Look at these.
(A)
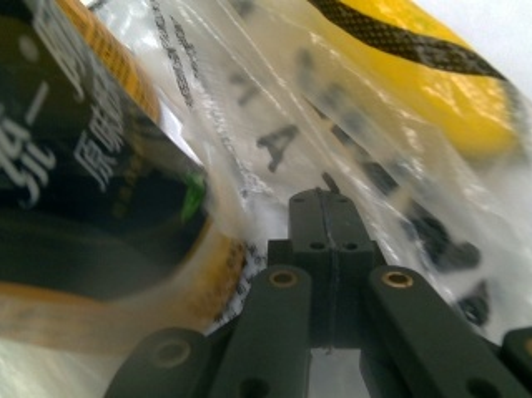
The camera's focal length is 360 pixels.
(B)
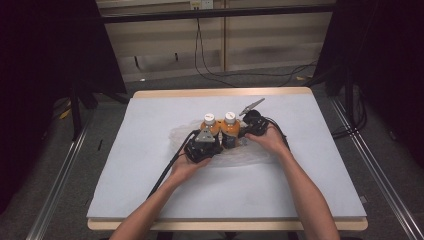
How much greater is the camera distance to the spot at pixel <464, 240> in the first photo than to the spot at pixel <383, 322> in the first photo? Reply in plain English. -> 6 cm farther.
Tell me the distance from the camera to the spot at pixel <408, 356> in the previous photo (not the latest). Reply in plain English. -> I'd estimate 5 cm.
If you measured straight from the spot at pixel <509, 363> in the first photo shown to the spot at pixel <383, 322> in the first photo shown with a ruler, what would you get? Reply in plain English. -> ~2 cm
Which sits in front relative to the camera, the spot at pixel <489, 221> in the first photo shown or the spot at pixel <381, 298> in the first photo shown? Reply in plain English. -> The spot at pixel <381, 298> in the first photo shown is the nearer one.
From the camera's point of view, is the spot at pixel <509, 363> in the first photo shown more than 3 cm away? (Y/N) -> Y
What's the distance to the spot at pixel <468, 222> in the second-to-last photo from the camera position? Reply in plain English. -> I'd estimate 13 cm.
